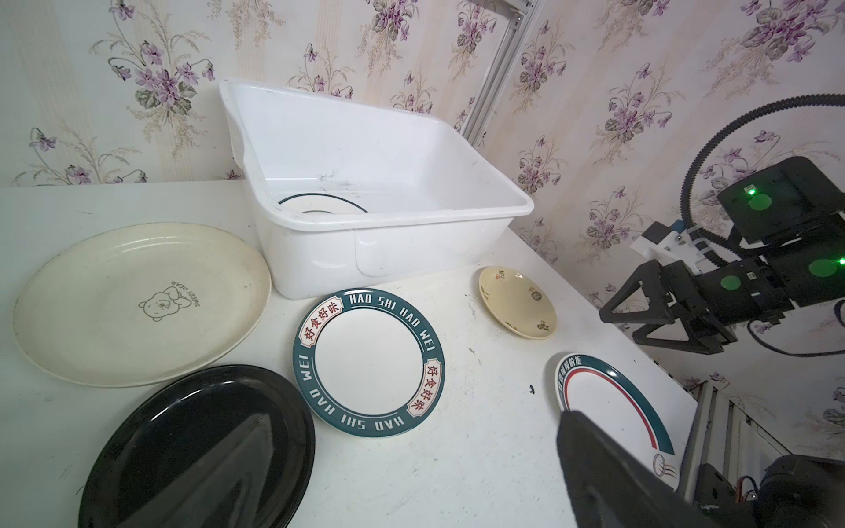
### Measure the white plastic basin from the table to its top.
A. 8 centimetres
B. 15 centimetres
B. 15 centimetres

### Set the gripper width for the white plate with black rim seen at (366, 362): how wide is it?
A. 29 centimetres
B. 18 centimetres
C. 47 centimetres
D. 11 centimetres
B. 18 centimetres

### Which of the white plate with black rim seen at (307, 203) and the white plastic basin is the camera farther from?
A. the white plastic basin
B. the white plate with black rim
A. the white plastic basin

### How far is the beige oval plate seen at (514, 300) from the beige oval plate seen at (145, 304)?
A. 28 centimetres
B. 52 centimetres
B. 52 centimetres

